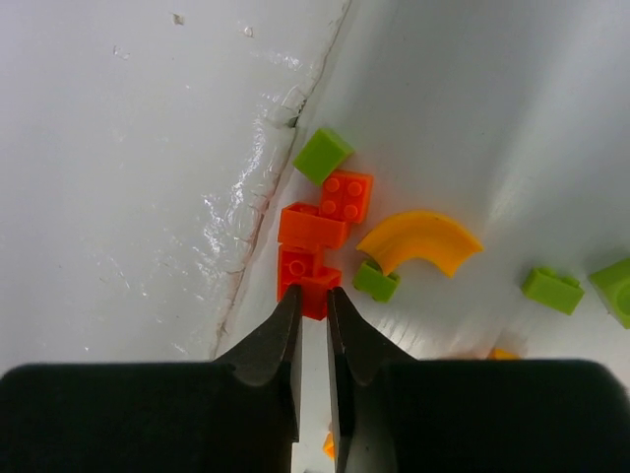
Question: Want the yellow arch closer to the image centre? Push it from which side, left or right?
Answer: right

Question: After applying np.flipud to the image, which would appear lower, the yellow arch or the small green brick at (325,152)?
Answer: the small green brick

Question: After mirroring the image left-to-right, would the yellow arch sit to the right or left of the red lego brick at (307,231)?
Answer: left

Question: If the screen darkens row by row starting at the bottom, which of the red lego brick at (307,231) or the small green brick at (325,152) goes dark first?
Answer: the red lego brick

